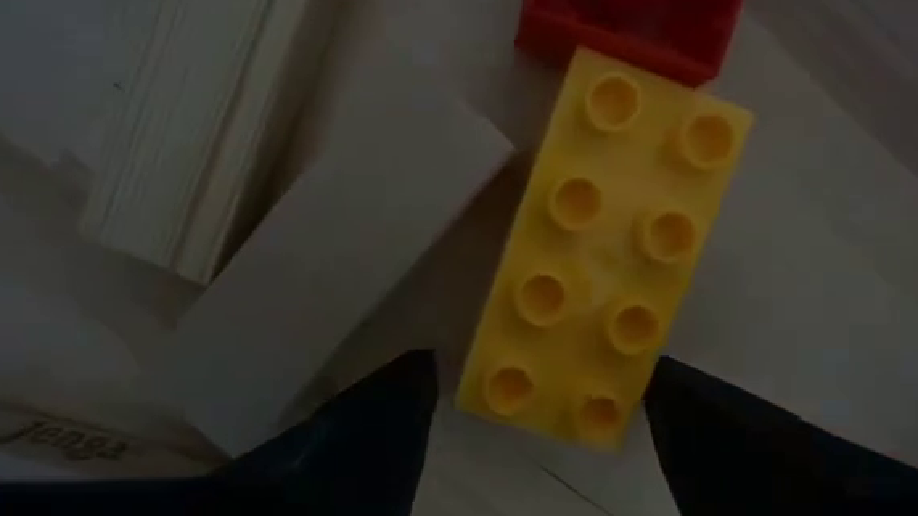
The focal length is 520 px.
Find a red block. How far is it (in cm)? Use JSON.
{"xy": [658, 28], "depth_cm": 8.2}
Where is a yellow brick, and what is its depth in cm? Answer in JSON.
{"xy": [637, 159], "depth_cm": 7.8}
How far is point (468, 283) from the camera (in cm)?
10.2
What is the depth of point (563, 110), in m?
0.077
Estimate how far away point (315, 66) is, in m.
0.092
